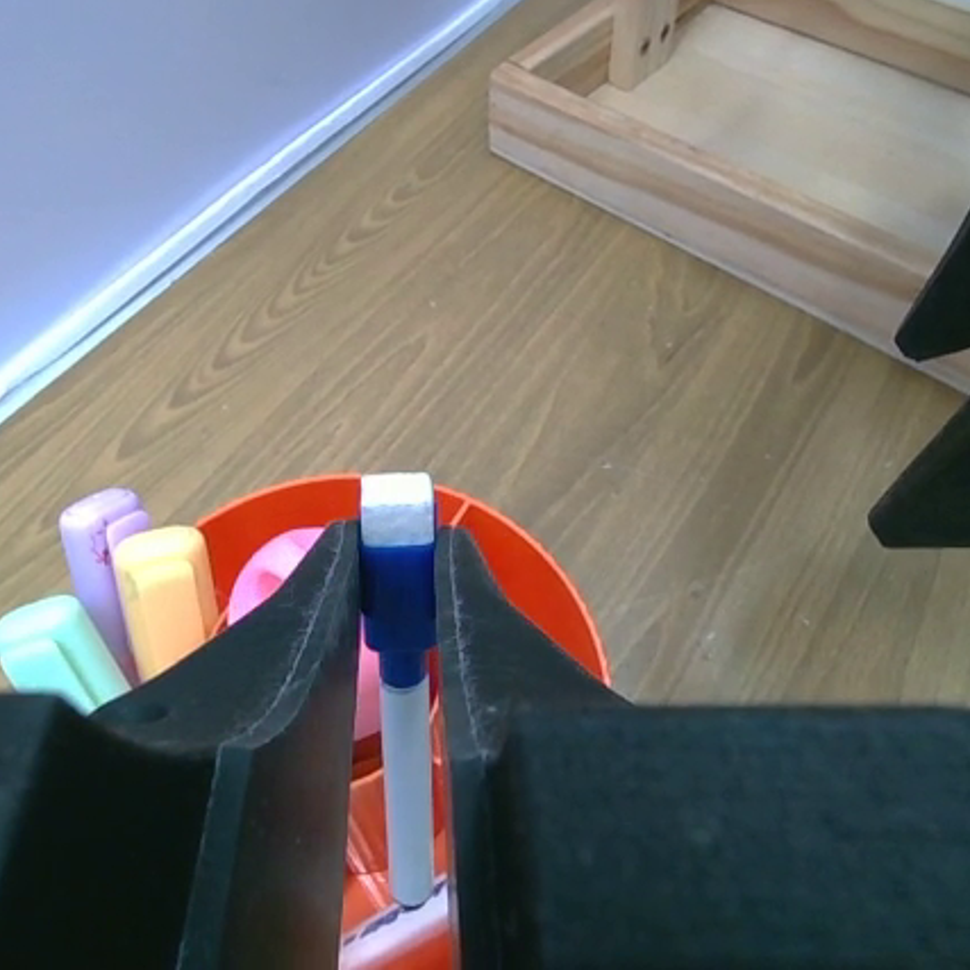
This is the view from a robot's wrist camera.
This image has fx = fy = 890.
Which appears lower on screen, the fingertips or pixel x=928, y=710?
pixel x=928, y=710

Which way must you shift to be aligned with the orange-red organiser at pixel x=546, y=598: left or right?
right

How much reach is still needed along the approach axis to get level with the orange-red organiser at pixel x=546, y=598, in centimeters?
5.4 cm

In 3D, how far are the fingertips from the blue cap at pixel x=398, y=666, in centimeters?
2.1 cm

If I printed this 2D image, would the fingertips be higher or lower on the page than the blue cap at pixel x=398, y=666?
higher

